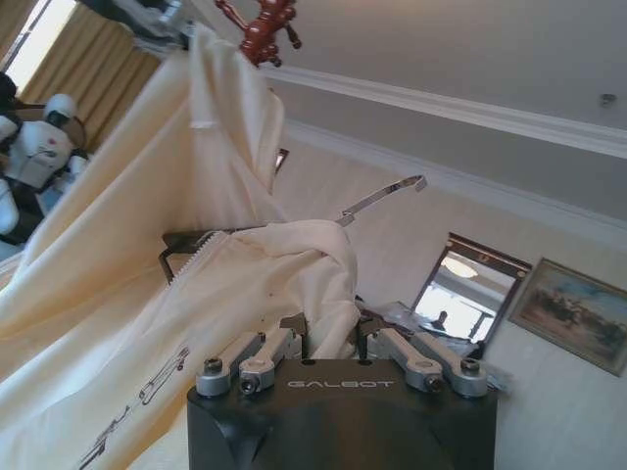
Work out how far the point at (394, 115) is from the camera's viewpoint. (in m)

3.42

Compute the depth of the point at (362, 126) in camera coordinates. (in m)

4.03

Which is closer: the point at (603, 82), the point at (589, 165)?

point at (603, 82)

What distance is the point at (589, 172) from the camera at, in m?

2.66

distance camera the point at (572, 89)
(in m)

2.24

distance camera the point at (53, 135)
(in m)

2.36

